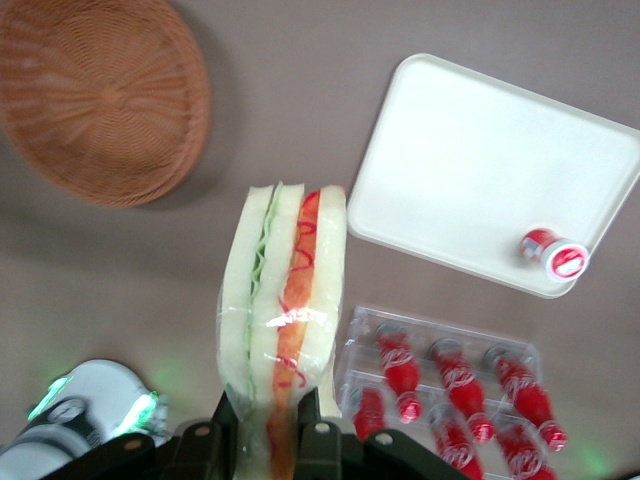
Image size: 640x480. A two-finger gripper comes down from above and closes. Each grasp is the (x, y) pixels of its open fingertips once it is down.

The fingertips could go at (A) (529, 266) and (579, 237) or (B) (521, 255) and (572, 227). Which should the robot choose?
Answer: A

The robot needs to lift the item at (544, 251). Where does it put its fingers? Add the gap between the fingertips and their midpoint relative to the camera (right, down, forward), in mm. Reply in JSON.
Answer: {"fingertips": [[537, 276], [575, 233]], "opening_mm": 76, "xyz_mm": [328, 15, 542]}

